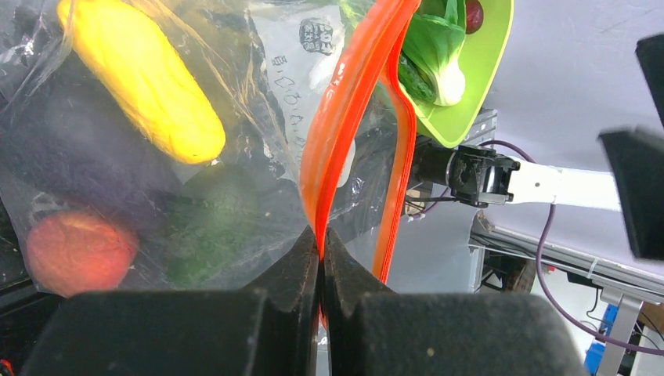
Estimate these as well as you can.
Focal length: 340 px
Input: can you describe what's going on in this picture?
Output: a dark gripper is at an orange-edged clear plastic bag with what look like toy vegetables in or under it, including a long yellow one and a round reddish one. a green bin with a leafy green vegetable sits near the top, and part of another robot arm and some purple cable show on the right.
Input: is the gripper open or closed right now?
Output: closed, or very nearly
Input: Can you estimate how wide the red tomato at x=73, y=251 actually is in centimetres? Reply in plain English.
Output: My estimate is 7.0 cm.
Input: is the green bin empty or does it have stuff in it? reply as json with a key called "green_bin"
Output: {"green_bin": "has stuff in it"}
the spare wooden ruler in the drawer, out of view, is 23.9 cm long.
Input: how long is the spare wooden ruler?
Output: the spare wooden ruler is 23.9 cm long.
